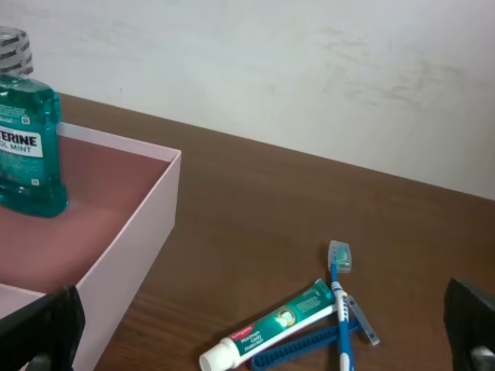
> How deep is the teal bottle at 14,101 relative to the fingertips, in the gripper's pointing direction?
Approx. 21.8 cm.
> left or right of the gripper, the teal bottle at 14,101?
From what I can see, left.
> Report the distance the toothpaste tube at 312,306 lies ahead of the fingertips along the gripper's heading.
16.1 cm ahead.
